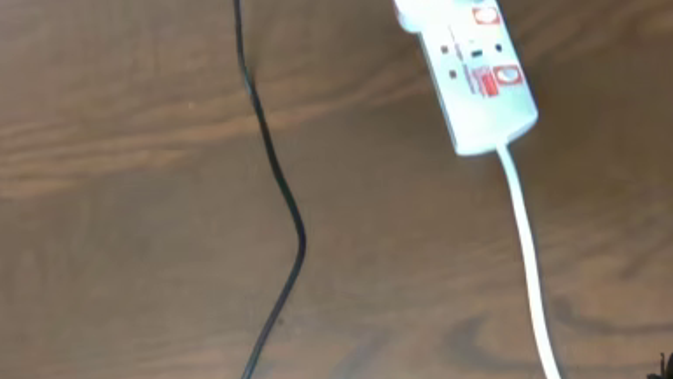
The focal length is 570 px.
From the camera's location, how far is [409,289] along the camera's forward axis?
1.351 ft

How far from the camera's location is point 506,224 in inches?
16.27

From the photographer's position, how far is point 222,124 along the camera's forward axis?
0.479m

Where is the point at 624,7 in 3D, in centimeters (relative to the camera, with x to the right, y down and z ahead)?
(23.1, -14.5, 45.1)

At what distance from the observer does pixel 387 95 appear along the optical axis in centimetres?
46.1

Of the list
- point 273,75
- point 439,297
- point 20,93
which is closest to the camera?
point 439,297

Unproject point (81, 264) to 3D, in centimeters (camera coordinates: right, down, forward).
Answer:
(-20.7, 6.1, 46.3)

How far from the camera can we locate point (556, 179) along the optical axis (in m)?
0.418

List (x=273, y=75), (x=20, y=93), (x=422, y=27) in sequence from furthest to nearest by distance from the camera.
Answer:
(x=20, y=93), (x=273, y=75), (x=422, y=27)

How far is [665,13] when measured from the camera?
44.3 centimetres

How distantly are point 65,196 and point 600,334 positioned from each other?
433 millimetres

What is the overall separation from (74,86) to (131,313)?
0.216m

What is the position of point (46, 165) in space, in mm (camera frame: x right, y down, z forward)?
(-250, -21, 496)

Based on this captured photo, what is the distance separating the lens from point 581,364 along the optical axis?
37.6 cm

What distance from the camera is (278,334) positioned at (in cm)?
41.8

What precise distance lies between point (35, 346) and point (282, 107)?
274mm

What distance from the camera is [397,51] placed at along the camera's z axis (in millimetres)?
472

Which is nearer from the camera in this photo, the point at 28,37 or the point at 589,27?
the point at 589,27

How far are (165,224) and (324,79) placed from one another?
0.176 m

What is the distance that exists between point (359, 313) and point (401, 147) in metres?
0.132

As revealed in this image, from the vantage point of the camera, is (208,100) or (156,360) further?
(208,100)

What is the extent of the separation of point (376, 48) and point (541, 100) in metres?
0.139

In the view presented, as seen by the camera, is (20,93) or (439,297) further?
(20,93)
